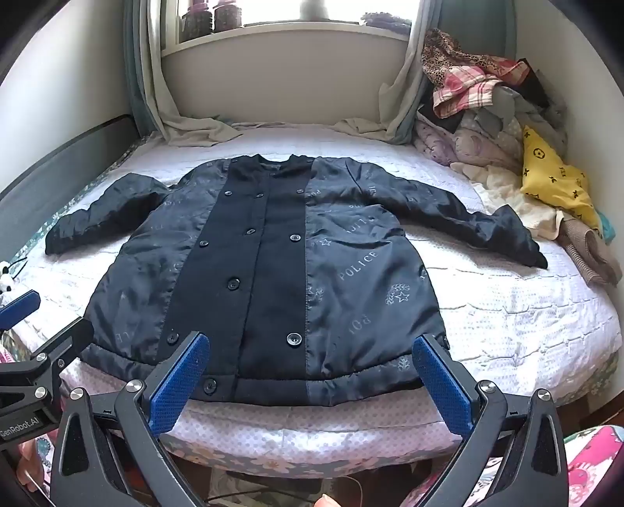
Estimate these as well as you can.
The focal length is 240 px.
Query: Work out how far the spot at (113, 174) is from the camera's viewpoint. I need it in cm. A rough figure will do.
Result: About 68 cm from the camera.
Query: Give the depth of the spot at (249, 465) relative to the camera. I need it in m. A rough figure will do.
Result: 0.17 m, roughly.
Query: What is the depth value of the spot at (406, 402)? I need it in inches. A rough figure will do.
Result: About 7 in from the camera.
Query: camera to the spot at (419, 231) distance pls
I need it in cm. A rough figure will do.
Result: Its depth is about 38 cm.
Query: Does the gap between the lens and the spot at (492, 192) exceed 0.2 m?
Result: Yes.
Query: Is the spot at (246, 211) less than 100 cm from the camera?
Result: Yes.
